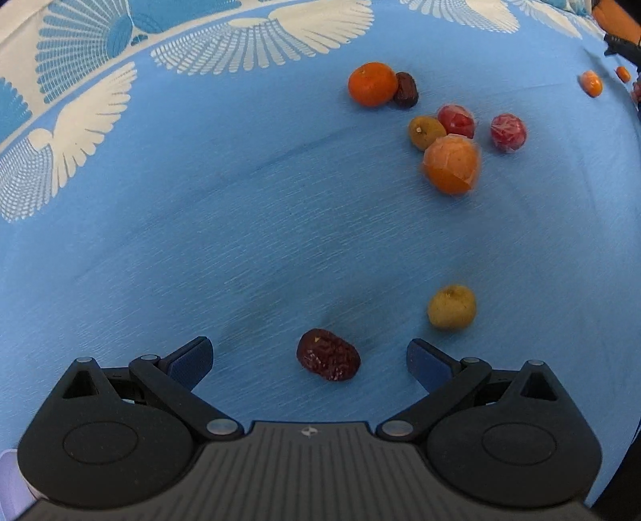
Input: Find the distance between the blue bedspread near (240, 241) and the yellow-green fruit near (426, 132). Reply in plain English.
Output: The yellow-green fruit near (426, 132) lies at a distance from the blue bedspread near (240, 241) of about 14.1 centimeters.
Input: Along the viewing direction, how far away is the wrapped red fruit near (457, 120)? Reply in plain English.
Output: The camera is separated from the wrapped red fruit near (457, 120) by 17.4 centimeters.
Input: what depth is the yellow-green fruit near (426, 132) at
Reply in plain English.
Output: Along the camera's viewing axis, the yellow-green fruit near (426, 132) is 17.6 centimeters out.
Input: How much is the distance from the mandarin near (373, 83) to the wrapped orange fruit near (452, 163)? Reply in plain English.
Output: distance from the mandarin near (373, 83) to the wrapped orange fruit near (452, 163) is roughly 8.3 centimeters
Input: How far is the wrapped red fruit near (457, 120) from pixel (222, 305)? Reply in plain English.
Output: The actual distance between the wrapped red fruit near (457, 120) and pixel (222, 305) is close to 19.8 centimeters.
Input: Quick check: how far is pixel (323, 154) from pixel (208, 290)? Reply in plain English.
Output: A straight line from pixel (323, 154) to pixel (208, 290) would be 11.4 centimeters long.
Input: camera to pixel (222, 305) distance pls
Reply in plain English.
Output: The camera is separated from pixel (222, 305) by 16.2 centimeters.
